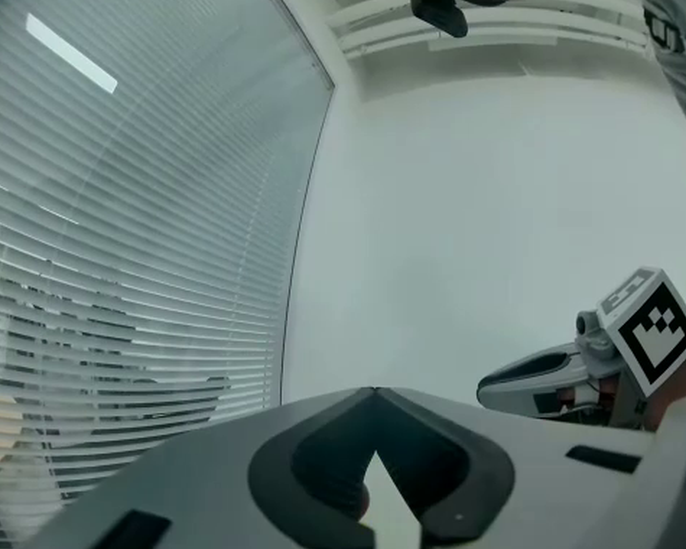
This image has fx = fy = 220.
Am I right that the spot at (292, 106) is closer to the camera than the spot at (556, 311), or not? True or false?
False

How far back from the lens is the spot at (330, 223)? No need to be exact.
0.81 meters

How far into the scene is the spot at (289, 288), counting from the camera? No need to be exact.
0.71 meters

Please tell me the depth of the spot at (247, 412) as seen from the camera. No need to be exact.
0.50 meters

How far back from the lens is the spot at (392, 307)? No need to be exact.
0.66 meters

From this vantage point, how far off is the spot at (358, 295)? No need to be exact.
0.71 meters

